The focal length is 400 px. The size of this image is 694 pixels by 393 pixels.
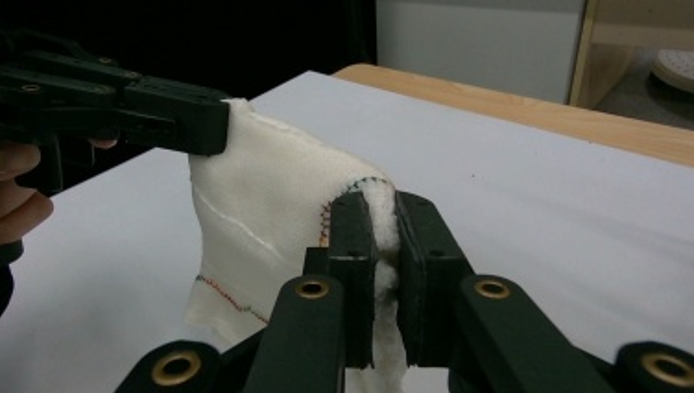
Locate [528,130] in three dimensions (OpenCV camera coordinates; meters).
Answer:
(0.180, -0.066, 0.398)

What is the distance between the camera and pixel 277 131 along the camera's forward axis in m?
0.160

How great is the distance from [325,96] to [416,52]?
4.352ft

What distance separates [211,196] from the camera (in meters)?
0.173

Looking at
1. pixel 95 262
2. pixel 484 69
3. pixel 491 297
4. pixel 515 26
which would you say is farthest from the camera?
pixel 484 69

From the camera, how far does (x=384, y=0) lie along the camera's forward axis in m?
1.709

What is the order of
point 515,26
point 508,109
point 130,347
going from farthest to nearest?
point 515,26, point 508,109, point 130,347

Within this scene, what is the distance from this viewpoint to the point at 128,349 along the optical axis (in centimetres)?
26.6

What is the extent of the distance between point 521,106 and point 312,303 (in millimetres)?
480

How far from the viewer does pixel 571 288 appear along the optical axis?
0.817 ft

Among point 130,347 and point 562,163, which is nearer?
point 130,347

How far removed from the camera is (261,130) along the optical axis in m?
0.164

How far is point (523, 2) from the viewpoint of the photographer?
1319 mm

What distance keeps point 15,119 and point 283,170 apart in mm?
98

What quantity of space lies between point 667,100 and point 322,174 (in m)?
1.865

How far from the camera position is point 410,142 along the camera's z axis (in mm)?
413

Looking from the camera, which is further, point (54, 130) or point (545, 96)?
point (545, 96)

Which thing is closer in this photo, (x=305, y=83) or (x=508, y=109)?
(x=508, y=109)

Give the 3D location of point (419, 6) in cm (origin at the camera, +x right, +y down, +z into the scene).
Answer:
(29.0, -75.8, 159.8)

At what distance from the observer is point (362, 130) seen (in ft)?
1.479

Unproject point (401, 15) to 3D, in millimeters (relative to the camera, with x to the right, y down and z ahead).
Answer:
(228, -762, 1689)

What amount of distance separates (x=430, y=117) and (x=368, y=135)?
7.6cm

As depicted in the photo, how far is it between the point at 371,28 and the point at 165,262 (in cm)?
138.4
